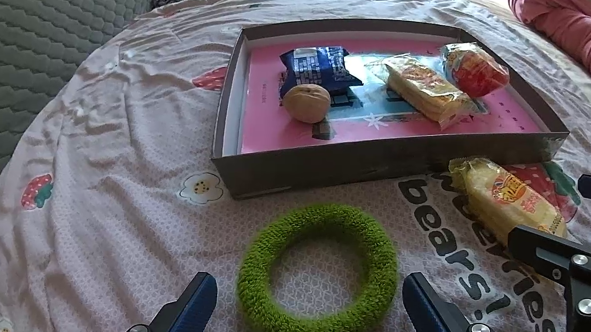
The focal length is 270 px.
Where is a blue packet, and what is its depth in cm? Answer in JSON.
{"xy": [319, 68], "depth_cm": 21.1}
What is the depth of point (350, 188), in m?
0.17
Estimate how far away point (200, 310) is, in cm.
9.6
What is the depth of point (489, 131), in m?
0.19
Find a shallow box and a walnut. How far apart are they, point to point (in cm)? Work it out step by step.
Shallow box: pixel (360, 166), depth ≈ 16.2 cm
Walnut: pixel (307, 103), depth ≈ 18.4 cm
Difference in the image plane ≈ 5.9 cm
Depth difference = 18.4 − 16.2 = 2.2 cm
Distance = √(difference in the image plane² + depth difference²) = √(5.9² + 2.2²) = 6.3 cm
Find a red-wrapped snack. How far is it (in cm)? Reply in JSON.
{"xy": [475, 68], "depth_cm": 18.8}
